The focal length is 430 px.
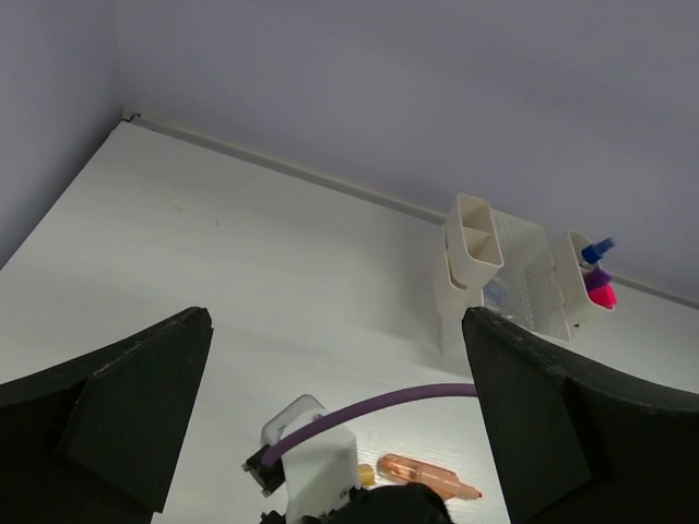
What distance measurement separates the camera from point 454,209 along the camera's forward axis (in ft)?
1.773

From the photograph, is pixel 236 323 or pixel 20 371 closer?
pixel 20 371

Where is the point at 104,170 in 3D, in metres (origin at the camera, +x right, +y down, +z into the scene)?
(-0.319, -0.125, 0.543)

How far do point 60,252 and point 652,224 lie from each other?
86.6 cm

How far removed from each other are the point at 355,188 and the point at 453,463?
16.94 inches

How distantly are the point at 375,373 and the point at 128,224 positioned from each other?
344 millimetres

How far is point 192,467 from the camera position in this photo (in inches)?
15.05

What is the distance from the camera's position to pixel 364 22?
51.6cm

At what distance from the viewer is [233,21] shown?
52.7 cm

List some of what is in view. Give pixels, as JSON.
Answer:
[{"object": "clear orange marker", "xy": [419, 472]}]

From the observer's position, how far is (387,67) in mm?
556

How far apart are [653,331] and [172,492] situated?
771 mm

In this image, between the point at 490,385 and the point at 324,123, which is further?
the point at 324,123

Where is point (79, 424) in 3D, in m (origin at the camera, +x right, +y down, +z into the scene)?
(-0.052, 0.030, 0.081)

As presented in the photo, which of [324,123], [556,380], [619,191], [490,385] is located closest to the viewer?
[556,380]

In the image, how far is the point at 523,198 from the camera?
2.295ft

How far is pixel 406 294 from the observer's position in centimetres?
59.2

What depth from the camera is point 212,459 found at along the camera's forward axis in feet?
1.284
